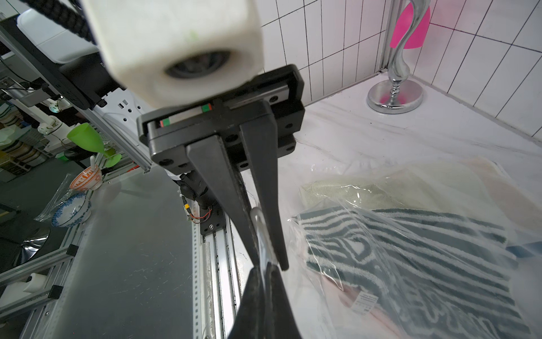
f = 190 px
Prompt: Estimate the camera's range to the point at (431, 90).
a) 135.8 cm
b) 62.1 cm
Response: b

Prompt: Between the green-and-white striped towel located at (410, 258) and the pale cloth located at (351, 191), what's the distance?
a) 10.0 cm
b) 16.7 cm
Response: b

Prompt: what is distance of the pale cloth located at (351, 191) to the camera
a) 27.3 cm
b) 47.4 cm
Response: b

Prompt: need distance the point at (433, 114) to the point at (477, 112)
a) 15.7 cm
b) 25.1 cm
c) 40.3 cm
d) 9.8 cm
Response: d

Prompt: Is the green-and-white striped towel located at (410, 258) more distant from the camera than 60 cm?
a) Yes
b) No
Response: b

